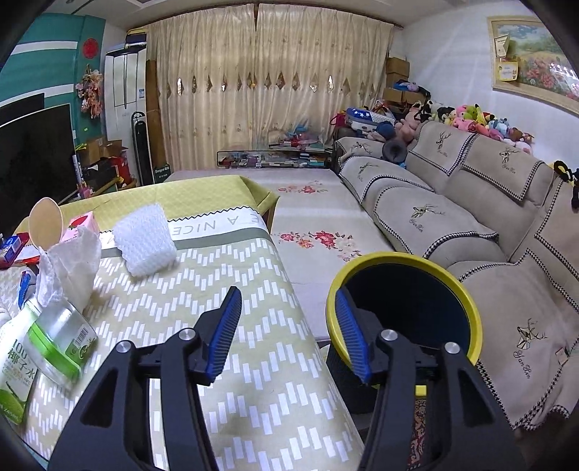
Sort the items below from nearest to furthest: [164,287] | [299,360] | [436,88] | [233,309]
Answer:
[233,309], [299,360], [164,287], [436,88]

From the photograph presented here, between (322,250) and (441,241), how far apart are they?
1.895 ft

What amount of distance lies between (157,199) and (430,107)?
2339mm

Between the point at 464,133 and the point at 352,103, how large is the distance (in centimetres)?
152.0

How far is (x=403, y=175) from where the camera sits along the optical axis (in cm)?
140.5

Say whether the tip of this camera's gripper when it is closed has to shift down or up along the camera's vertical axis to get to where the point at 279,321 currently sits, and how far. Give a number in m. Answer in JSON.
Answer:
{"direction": "down", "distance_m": 0.032}

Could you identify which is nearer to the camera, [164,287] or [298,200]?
[164,287]

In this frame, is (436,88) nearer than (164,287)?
No

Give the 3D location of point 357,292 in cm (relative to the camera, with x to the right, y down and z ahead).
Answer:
(10.6, 8.3, 31.7)

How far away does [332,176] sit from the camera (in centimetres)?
212.6

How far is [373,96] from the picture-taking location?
219.0cm

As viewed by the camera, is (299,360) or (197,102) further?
(197,102)

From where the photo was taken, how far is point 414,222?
914mm

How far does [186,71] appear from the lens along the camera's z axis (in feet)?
6.20

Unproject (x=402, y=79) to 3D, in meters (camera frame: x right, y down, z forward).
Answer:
(1.380, -1.897, 1.892)

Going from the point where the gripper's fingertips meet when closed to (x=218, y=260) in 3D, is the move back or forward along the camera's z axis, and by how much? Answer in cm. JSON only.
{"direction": "forward", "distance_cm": 10.3}

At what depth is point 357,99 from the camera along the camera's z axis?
2232 millimetres

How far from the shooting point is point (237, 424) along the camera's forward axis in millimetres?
100

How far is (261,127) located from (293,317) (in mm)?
2737

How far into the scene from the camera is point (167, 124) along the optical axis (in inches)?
87.07

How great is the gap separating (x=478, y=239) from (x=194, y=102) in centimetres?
291.9

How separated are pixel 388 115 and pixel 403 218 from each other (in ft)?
5.67

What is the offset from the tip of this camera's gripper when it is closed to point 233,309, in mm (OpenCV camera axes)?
(-28, -1, -25)

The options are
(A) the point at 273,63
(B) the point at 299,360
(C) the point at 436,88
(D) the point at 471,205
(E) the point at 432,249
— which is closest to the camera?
(B) the point at 299,360

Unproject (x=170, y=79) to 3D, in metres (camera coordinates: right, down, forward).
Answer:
(-1.407, -1.908, 1.902)

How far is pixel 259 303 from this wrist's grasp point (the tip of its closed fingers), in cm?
6.7

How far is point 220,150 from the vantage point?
8.290ft
